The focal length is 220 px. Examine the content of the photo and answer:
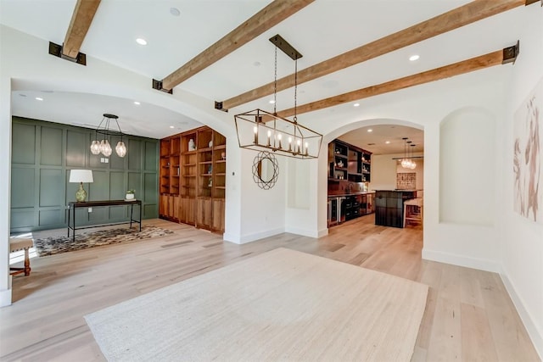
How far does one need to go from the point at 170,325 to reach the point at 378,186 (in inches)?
447

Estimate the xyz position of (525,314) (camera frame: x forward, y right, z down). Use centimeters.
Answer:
(215, 245, 128)

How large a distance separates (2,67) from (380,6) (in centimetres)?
391

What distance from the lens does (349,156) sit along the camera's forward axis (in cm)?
885

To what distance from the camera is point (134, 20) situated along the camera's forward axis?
231cm

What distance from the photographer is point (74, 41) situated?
246 cm

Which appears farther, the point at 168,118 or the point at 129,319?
the point at 168,118

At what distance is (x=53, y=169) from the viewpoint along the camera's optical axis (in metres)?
6.11

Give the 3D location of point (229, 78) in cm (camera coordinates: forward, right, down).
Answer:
(358, -67, -164)

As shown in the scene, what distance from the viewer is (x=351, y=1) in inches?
79.0

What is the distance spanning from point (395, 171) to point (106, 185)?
12.0 m

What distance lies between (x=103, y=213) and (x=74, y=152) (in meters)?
1.96

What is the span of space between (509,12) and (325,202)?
4393mm

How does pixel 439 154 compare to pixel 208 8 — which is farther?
pixel 439 154

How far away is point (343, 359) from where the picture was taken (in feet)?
5.49

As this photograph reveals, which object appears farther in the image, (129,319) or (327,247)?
(327,247)

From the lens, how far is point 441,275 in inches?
128

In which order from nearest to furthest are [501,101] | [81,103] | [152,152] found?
[501,101] → [81,103] → [152,152]

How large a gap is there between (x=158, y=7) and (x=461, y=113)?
479cm

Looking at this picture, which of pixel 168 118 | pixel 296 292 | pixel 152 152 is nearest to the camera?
pixel 296 292

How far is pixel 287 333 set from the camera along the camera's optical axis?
77.0 inches

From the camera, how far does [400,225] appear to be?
6.66 meters

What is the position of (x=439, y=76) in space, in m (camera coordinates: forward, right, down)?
(3.14, 2.37, -1.47)
